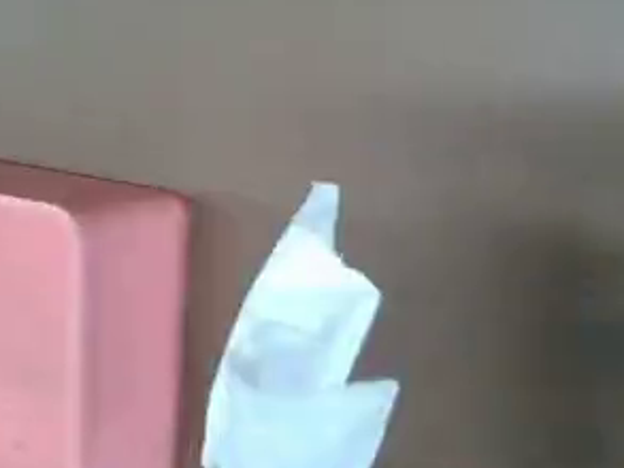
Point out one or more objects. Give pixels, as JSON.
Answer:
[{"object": "tissue", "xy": [297, 383]}]

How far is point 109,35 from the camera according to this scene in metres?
0.429

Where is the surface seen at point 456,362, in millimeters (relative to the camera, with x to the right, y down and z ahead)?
(68, 61, 387)

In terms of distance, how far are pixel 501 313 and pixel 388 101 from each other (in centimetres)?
11.0

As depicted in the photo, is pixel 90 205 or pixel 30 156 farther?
pixel 30 156

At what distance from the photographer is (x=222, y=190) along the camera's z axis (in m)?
0.419

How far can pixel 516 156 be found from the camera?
0.361m

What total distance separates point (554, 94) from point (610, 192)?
0.048m

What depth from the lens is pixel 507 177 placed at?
1.194 ft

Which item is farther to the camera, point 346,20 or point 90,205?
point 346,20

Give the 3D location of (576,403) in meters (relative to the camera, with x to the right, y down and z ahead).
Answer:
(0.119, 0.077, 0.369)

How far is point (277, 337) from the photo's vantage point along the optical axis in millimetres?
155

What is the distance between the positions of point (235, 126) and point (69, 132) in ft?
0.333

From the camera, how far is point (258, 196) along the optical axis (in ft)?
1.350

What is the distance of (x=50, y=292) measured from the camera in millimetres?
471

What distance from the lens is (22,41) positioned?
1.478 feet

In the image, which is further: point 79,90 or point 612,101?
point 79,90

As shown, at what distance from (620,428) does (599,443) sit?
0.040ft
